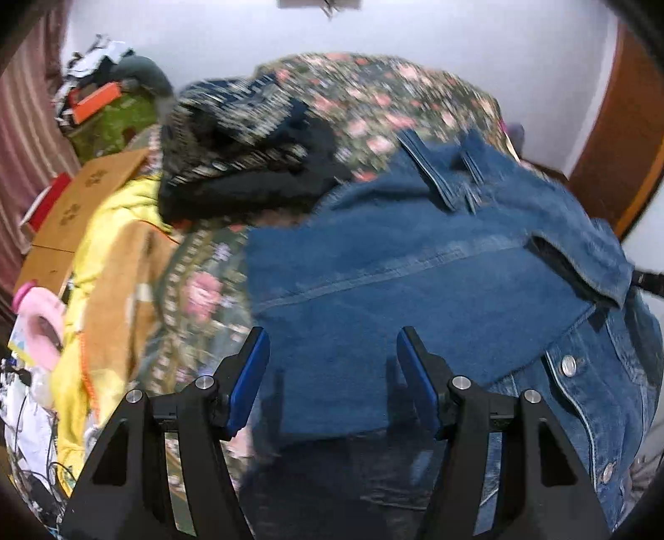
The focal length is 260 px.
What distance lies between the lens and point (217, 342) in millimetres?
234

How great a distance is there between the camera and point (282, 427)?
138 mm

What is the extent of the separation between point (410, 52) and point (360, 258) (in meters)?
1.441

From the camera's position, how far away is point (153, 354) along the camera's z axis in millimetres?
241

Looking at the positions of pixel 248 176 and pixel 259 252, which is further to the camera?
pixel 248 176

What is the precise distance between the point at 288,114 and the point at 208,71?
4.461ft

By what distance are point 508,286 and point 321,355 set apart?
6.17 inches

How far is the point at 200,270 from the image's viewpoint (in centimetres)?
27.9

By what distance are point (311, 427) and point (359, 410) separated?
1.23 inches

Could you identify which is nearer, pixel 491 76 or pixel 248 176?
pixel 248 176

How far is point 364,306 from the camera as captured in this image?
0.185 meters

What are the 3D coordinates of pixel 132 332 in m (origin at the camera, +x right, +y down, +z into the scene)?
(-0.237, 0.075, 0.232)

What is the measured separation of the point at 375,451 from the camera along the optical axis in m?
0.118

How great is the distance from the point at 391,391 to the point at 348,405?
0.027m

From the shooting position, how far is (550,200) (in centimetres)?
23.0

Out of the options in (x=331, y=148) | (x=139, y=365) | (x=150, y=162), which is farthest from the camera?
(x=150, y=162)

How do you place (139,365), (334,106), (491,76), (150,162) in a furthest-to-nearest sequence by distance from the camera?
(491,76), (150,162), (334,106), (139,365)

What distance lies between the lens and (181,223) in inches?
13.81

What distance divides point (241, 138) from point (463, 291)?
26.8 centimetres

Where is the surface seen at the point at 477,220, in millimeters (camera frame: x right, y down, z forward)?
(151, -51, 232)

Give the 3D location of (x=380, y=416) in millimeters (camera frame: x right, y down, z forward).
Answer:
(28, 87, 132)

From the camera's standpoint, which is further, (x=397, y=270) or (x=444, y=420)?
(x=397, y=270)

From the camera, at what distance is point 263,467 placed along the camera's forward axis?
0.121 m
